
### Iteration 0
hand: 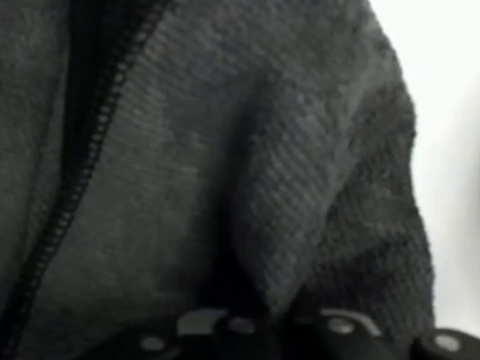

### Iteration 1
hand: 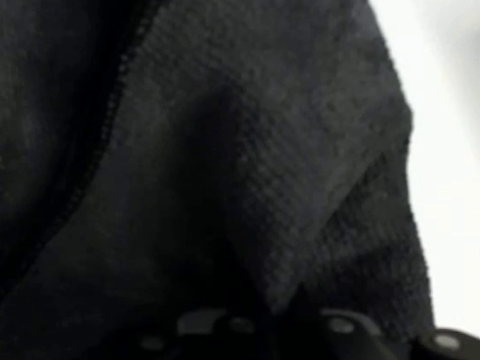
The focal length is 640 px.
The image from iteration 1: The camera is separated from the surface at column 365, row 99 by 14.9 cm.
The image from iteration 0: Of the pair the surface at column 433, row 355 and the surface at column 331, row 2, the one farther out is the surface at column 331, row 2.

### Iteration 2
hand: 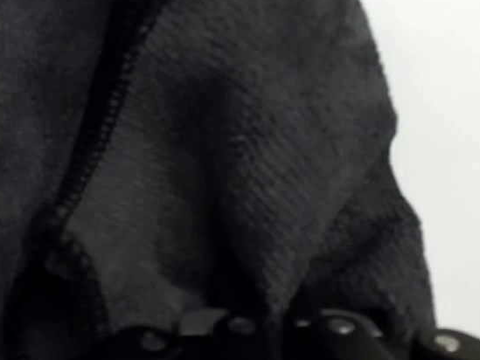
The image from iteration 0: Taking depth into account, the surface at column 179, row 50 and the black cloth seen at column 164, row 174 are 2.8 cm apart.
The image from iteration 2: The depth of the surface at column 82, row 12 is 18.9 cm.
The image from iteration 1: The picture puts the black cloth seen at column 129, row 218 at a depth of 15.4 cm.
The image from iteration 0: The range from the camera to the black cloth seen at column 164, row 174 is 14.6 cm.
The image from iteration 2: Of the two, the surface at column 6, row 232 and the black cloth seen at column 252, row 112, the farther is the surface at column 6, row 232.
